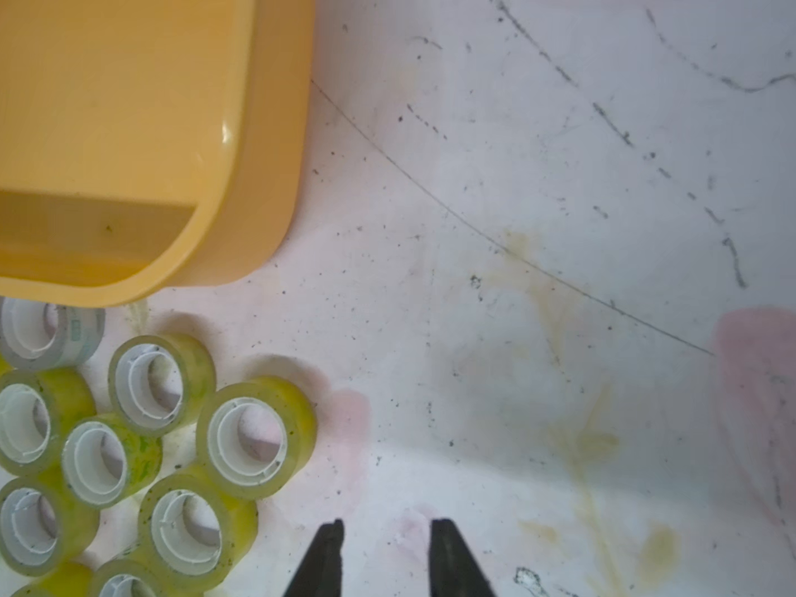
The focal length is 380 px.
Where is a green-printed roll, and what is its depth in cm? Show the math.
Location: (128, 473)
Endpoints: (85, 503), (128, 427)
Span in the image = √((128 - 85)² + (503 - 427)²) = 87 px
Real span ≈ 4.0 cm
Distance from the camera = focal length × real span / span in the image = 380 × 4.0 / 87 = 17.5 cm
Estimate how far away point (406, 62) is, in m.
0.154
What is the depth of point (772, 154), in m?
0.131
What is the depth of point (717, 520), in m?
0.137
